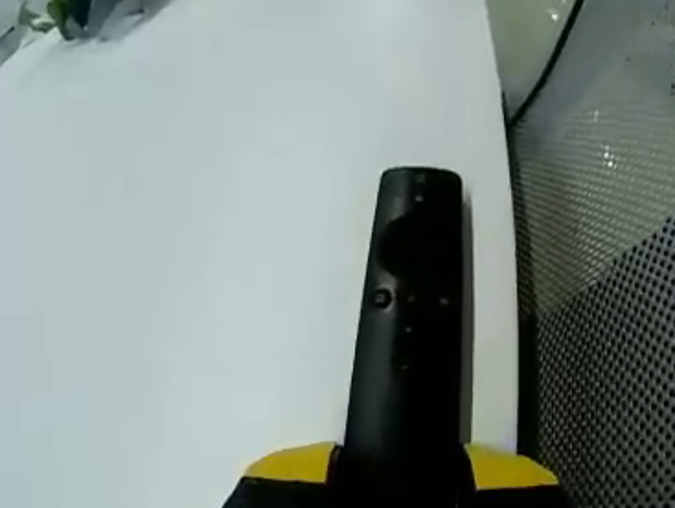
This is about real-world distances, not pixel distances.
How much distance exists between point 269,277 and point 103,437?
112mm

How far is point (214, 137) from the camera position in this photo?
0.23 m

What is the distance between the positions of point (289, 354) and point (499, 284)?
3.54 inches

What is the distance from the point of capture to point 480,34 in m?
0.27

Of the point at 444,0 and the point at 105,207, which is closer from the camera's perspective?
the point at 105,207

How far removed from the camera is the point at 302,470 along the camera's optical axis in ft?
0.29

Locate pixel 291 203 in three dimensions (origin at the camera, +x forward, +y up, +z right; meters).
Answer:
(0.192, 0.025, -0.023)

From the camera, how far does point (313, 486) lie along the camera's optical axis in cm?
8.2

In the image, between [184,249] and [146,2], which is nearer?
[184,249]

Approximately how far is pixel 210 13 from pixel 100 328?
0.37m

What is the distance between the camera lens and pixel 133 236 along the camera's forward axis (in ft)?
0.66

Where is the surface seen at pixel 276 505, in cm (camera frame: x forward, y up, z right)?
(7.5, -5.7, -1.6)

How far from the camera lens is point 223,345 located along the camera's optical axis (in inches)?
6.19

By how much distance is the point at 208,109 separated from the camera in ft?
0.83

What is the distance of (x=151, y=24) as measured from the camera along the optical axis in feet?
1.32

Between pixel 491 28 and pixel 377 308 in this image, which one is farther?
pixel 491 28

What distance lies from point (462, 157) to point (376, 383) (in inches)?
5.09

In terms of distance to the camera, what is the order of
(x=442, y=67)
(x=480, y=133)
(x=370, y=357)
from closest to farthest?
(x=370, y=357) < (x=480, y=133) < (x=442, y=67)

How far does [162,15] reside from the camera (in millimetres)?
414

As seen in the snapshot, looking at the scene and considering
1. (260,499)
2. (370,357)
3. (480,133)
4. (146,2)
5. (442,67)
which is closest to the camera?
(260,499)

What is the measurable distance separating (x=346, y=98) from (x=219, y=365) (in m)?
0.17

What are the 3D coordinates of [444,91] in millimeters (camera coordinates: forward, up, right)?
(225, 104, 65)

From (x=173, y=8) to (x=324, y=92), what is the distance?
0.37m
